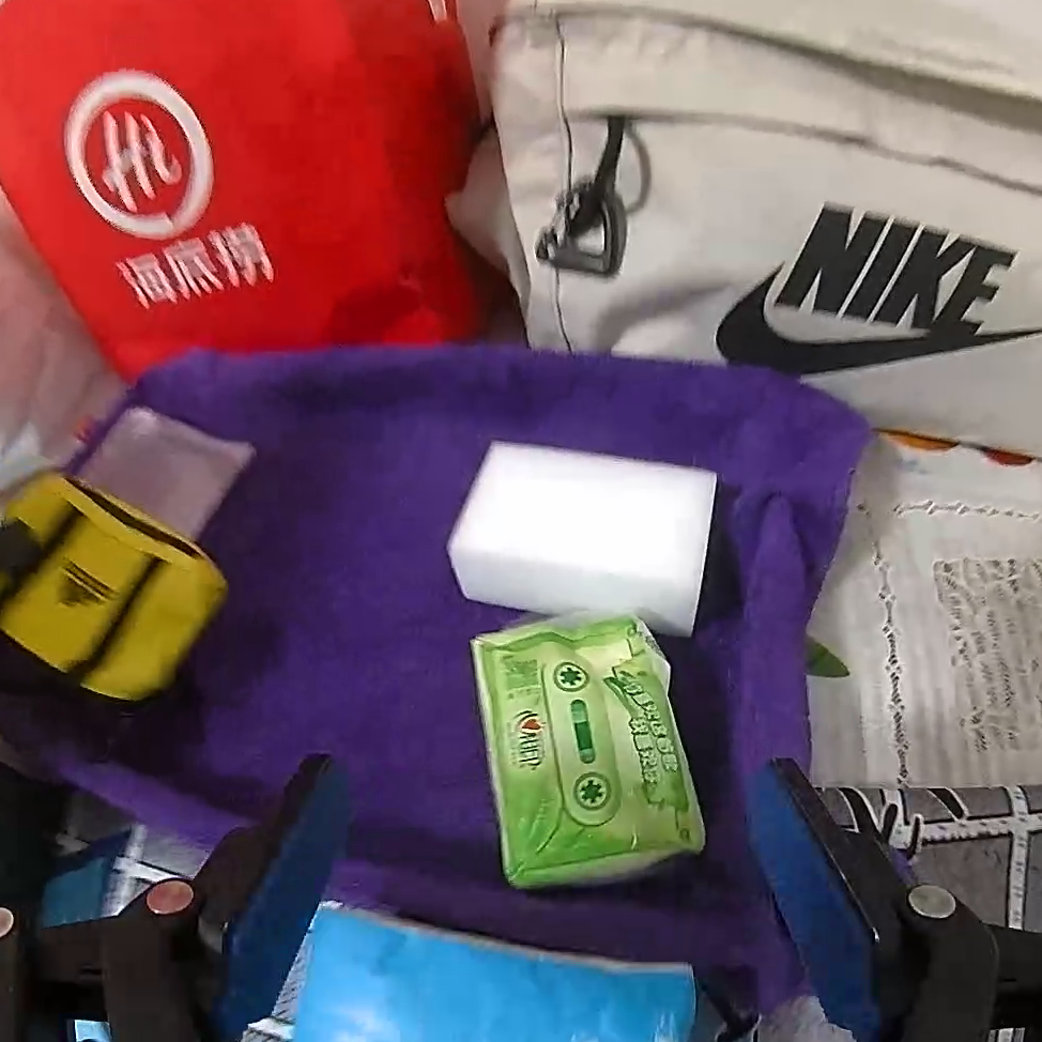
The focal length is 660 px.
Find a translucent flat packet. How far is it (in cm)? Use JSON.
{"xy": [169, 461], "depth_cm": 28.5}
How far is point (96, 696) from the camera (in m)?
0.192
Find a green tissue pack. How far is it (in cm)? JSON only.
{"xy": [586, 748], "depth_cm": 16.9}
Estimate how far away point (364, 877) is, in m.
0.155
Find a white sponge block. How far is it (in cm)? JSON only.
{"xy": [586, 534], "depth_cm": 20.5}
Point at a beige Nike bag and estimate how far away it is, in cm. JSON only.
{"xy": [858, 220], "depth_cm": 18.6}
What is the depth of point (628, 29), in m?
0.170
